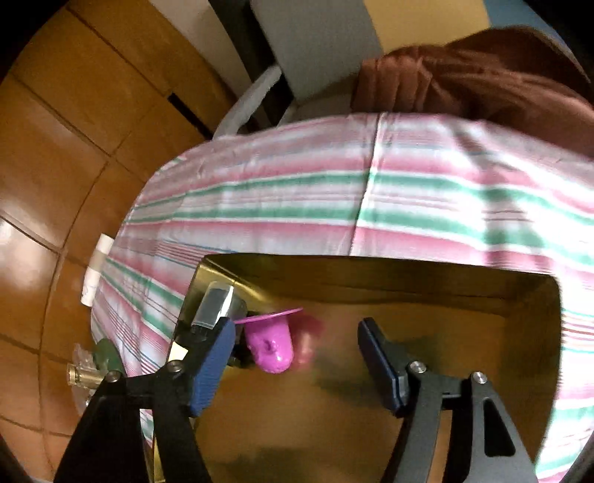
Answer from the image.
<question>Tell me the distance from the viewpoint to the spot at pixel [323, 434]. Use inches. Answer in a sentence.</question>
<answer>Its depth is about 5.3 inches.</answer>
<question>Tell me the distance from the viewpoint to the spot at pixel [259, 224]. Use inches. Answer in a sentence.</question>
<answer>Its depth is about 10.1 inches.</answer>
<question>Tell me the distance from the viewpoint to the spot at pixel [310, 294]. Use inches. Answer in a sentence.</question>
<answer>Its depth is about 7.3 inches.</answer>
